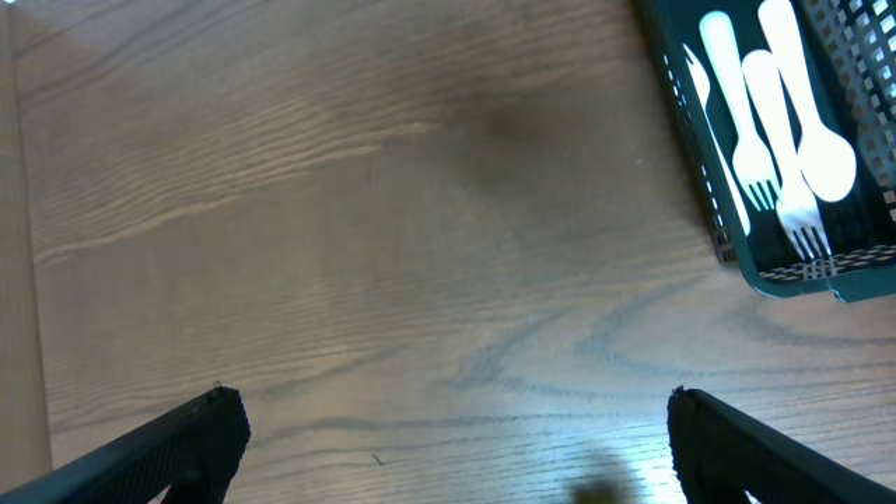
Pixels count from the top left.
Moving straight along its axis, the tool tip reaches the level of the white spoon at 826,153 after 0.251 m.
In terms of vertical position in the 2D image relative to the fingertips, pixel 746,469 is further down.
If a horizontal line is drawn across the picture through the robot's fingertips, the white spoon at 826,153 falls above it.
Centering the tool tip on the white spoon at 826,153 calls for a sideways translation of 0.269 m to the right.
